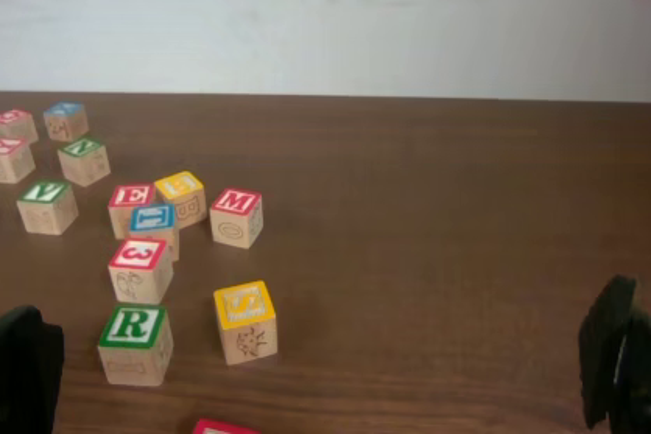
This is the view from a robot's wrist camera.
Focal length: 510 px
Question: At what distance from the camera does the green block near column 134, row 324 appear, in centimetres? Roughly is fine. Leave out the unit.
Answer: 28

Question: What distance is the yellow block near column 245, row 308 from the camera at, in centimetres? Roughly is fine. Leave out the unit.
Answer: 29

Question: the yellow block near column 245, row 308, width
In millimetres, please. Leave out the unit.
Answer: 31

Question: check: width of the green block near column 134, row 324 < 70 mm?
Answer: Yes.

